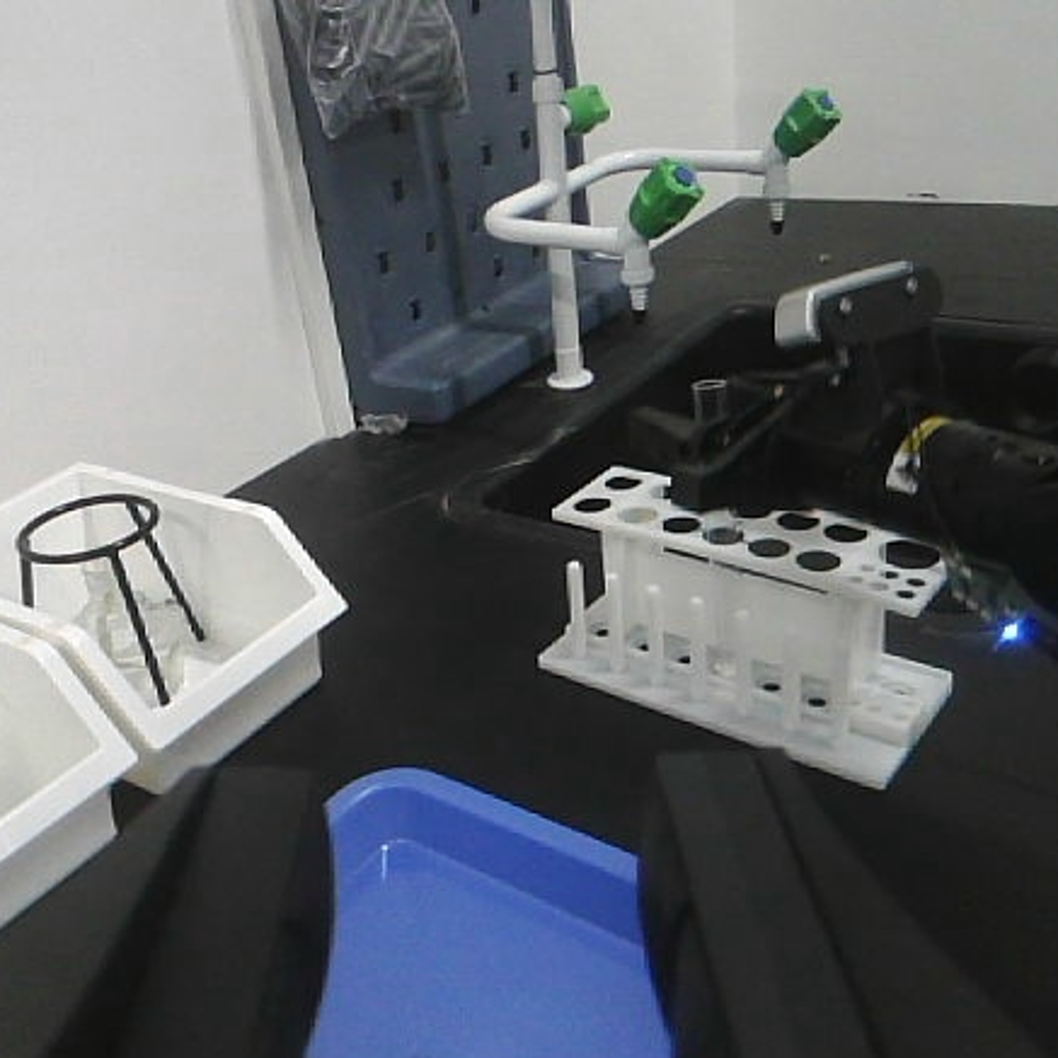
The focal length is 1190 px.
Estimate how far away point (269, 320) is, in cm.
102.4
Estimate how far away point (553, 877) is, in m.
0.565
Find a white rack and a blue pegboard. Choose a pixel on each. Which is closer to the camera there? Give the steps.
White rack: at (732, 623), depth ≈ 65.7 cm
Blue pegboard: at (441, 303), depth ≈ 116.5 cm
Compare the depths: 65.7 < 116.5
Answer: white rack
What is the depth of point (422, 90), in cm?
100.1
